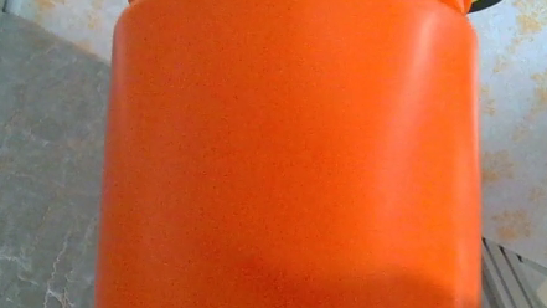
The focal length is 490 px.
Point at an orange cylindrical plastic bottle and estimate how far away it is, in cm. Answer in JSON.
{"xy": [287, 292], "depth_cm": 4.8}
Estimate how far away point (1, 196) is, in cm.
33.5
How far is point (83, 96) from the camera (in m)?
0.513
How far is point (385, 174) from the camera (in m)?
0.051
